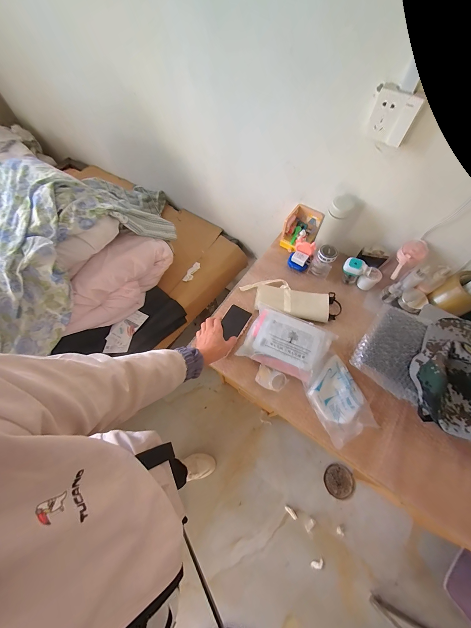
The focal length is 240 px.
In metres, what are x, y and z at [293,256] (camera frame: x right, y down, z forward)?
(0.196, -0.197, 0.813)

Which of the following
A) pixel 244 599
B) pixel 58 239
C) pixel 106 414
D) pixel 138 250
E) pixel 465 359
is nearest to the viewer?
pixel 106 414

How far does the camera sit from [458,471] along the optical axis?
57.5 centimetres

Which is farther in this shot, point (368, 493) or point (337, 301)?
point (368, 493)

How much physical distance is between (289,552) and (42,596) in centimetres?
136.5

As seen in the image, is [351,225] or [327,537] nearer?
[351,225]

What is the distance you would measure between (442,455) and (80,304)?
115.0cm

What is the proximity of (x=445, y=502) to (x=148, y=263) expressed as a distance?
111.6cm

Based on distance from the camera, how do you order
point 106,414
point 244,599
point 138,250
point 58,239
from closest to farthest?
point 106,414 → point 58,239 → point 138,250 → point 244,599

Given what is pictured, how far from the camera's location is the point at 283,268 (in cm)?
85.6

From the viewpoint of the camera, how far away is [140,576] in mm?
221

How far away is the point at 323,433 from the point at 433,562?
3.391ft

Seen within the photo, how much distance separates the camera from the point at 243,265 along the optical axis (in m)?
1.177

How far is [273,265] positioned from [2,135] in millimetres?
1574

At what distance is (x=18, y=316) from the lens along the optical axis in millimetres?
724

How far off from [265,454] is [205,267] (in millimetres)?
1007

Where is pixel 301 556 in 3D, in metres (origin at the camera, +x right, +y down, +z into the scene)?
(0.301, 1.116, 1.096)

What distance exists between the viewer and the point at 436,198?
0.618m

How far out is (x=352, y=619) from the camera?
1.016 meters

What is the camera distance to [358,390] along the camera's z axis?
656mm

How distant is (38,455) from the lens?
17.3 centimetres

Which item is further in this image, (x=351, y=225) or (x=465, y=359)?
(x=351, y=225)

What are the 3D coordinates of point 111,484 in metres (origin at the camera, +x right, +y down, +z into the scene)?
(-0.120, 0.166, 0.231)
